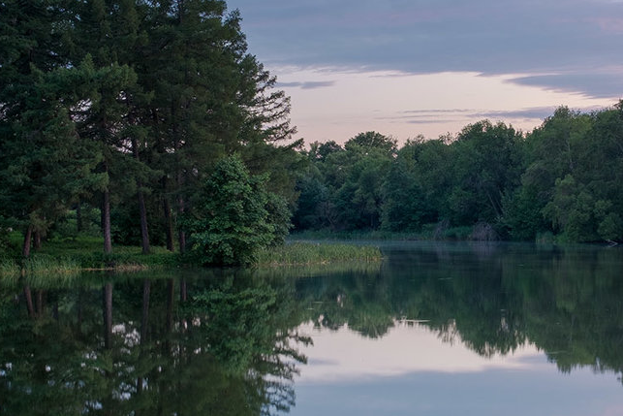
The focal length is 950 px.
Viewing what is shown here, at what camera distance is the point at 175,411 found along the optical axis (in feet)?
40.1

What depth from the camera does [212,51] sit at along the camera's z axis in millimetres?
47673

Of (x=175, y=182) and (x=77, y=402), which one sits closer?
(x=77, y=402)

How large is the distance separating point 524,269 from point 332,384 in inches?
1227

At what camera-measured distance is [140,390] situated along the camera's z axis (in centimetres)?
1369

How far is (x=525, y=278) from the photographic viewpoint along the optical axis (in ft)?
122

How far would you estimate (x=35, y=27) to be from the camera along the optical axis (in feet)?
143

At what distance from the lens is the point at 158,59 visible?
1863 inches

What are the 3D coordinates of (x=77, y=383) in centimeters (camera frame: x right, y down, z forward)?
(-353, 265, 1434)

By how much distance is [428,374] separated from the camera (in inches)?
606

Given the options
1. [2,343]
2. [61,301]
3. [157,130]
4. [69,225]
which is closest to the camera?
[2,343]

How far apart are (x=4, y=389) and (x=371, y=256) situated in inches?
1626

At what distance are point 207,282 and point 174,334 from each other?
1609 centimetres

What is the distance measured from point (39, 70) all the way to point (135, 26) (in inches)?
226

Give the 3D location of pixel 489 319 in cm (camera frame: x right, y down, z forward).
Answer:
(435, 271, 2276)

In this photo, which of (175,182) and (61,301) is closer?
(61,301)

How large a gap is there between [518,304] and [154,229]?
98.3 ft

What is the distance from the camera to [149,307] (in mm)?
25873

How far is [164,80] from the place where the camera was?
151 feet

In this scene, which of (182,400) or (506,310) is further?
(506,310)

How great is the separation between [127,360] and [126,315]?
24.6ft

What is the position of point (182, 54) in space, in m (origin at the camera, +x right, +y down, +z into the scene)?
(-6.26, -7.44, 47.34)

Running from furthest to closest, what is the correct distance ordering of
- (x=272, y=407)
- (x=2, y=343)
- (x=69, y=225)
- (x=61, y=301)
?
1. (x=69, y=225)
2. (x=61, y=301)
3. (x=2, y=343)
4. (x=272, y=407)
